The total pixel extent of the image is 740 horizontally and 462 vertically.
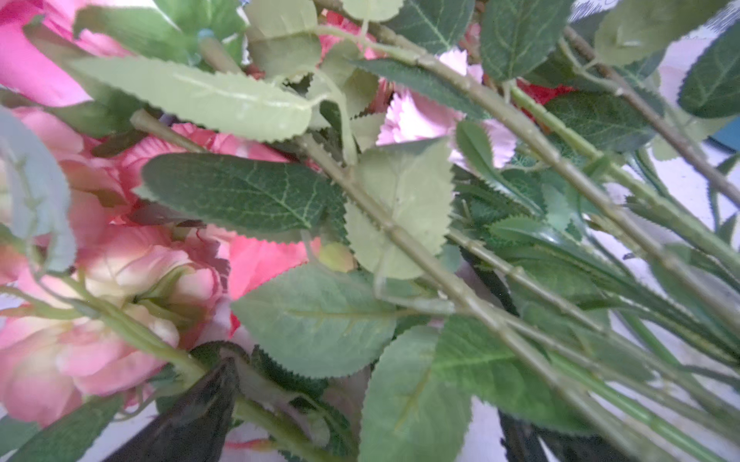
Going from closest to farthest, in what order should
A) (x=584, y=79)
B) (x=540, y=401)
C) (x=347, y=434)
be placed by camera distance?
(x=540, y=401) < (x=347, y=434) < (x=584, y=79)

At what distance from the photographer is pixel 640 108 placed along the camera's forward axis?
0.125m

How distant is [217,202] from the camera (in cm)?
7.1

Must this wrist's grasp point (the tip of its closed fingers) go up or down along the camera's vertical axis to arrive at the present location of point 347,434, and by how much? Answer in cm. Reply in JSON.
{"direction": "down", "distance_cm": 2.4}

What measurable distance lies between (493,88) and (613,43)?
63 mm

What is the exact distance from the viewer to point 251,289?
0.304 feet

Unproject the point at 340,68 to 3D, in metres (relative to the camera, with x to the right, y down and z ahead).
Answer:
(-0.010, -0.059, 0.104)

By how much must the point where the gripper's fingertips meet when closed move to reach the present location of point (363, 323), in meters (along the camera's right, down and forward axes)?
(-0.001, -0.015, 0.005)

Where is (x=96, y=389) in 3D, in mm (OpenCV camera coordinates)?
(-93, 54, 89)

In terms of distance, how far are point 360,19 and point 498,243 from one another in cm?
9.8

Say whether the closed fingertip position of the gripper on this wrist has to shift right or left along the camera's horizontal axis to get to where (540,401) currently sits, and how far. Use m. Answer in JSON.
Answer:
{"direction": "right", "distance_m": 0.044}

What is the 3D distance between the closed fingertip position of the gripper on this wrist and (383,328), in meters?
0.016

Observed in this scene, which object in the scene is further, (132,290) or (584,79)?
(584,79)

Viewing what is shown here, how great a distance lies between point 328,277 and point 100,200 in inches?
3.90

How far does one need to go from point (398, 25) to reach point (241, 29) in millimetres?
58

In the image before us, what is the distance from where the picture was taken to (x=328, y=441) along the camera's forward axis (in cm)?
9.2

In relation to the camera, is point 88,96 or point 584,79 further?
point 584,79

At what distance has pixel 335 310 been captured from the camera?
0.099m

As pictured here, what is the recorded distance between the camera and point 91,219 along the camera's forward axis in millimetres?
99

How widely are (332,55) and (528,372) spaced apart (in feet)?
0.397

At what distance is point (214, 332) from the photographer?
13.9 centimetres

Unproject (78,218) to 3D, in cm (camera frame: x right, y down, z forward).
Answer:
(-10.4, -0.2, 9.4)

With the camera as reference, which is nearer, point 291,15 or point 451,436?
point 451,436

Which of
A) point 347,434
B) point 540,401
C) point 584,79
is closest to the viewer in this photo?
point 540,401

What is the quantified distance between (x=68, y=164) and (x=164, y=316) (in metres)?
0.064

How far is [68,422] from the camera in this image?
0.260 ft

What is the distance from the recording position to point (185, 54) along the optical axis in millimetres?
86
